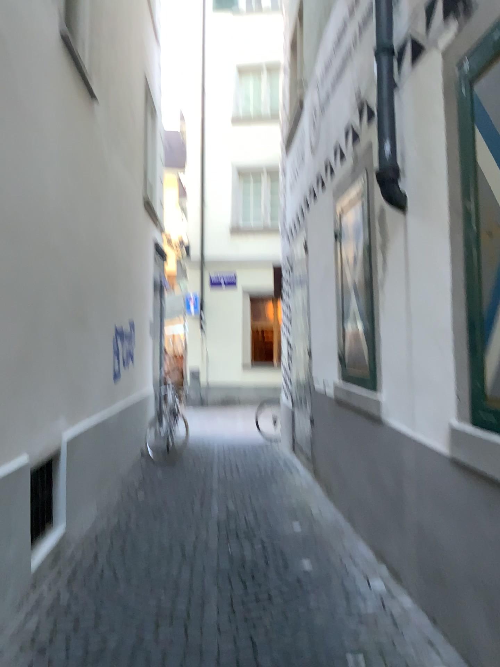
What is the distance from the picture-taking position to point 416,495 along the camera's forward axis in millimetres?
2887

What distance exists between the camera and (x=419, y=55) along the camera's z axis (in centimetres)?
274

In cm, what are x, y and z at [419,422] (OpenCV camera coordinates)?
(89, 50, 290)

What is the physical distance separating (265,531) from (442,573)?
1.92 metres

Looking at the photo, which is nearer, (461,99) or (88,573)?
(461,99)

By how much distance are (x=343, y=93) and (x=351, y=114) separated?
0.38 m

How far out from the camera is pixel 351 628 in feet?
8.89

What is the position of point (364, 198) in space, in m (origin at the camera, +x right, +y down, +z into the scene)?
(0.79, -0.88, 3.79)

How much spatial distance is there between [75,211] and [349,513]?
10.2ft

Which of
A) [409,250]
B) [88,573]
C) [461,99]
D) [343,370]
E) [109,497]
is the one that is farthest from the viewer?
[109,497]

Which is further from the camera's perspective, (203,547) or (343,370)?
(343,370)

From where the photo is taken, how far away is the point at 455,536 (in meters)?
2.40

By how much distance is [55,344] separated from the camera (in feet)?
11.8

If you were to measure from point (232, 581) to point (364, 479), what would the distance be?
3.80 ft

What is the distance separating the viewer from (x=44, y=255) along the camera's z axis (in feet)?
10.9

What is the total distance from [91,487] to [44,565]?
45.3 inches

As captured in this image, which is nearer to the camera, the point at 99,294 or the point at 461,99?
the point at 461,99

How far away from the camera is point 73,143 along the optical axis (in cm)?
412

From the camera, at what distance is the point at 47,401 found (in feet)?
11.2

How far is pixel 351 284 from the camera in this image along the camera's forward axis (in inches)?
166

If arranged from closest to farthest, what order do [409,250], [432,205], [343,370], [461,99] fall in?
[461,99], [432,205], [409,250], [343,370]

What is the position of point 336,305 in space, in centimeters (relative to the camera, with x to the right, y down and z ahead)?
(74, -18, 473)

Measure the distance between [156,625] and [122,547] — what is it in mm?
1158
